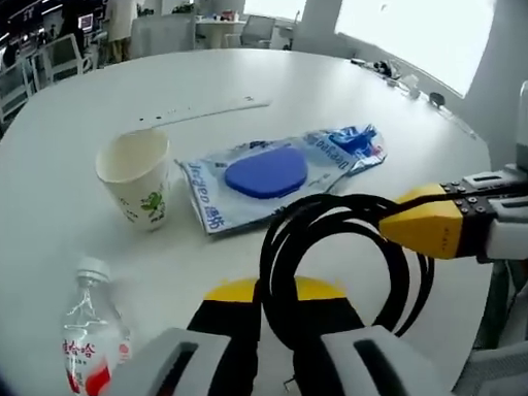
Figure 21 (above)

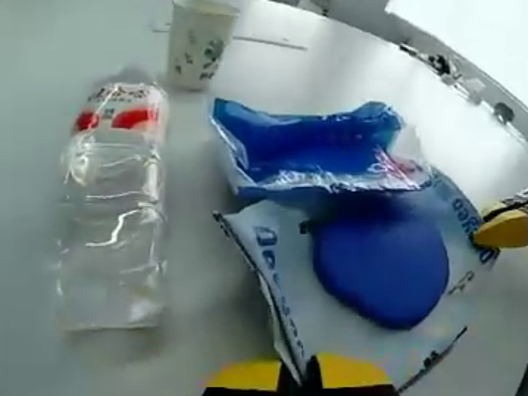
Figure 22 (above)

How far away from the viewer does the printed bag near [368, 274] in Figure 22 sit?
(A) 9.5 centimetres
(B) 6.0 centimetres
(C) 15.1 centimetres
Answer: C
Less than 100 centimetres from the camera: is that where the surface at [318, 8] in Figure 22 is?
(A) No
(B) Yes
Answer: A
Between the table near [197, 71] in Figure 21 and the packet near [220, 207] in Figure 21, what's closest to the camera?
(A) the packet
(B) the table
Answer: A
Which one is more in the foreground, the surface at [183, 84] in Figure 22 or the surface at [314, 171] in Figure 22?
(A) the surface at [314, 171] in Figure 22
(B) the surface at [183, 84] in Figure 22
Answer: A
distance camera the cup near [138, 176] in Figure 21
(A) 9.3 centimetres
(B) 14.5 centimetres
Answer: B
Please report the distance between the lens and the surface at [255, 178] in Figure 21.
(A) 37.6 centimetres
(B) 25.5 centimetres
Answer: B
